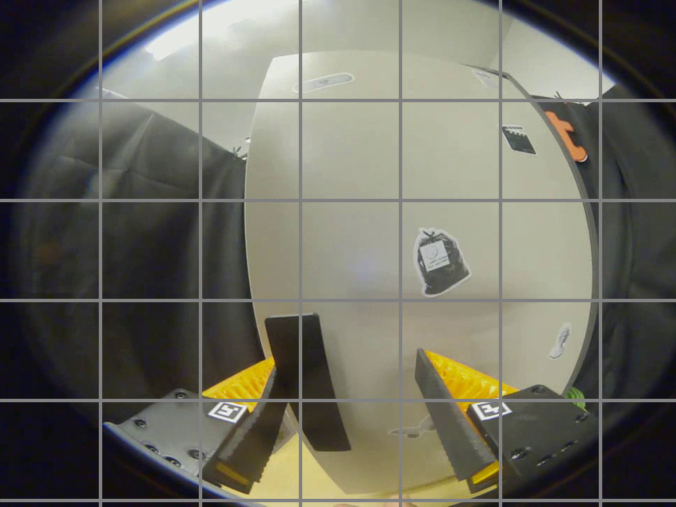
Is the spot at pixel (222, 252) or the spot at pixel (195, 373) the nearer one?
the spot at pixel (195, 373)
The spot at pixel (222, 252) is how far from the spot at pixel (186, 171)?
38.6 centimetres
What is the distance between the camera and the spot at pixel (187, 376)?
50.2 centimetres
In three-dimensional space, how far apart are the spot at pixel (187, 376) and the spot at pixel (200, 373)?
5.8 centimetres
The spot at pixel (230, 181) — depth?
93.1 centimetres
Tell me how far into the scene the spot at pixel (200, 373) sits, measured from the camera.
55.4 centimetres
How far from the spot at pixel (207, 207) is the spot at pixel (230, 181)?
23.5 centimetres
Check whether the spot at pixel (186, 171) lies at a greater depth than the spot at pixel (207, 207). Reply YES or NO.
NO
